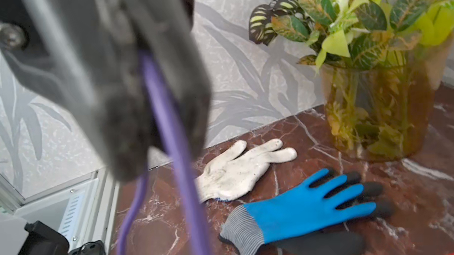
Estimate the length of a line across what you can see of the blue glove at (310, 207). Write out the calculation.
True size ≈ 20.4 cm
Edges: (230, 243), (363, 184)
Apparent size = √((363 − 230)² + (243 − 184)²) = 145 px
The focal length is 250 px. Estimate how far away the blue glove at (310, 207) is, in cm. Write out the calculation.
Depth = focal length × true size ÷ apparent size = 250 × 20.4 ÷ 145 = 35.2 cm
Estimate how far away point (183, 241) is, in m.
0.414
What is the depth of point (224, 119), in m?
0.635
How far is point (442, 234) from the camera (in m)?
0.305
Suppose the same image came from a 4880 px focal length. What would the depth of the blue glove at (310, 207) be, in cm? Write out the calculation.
Depth = focal length × true size ÷ apparent size = 4880 × 20.4 ÷ 145 = 686.6 cm
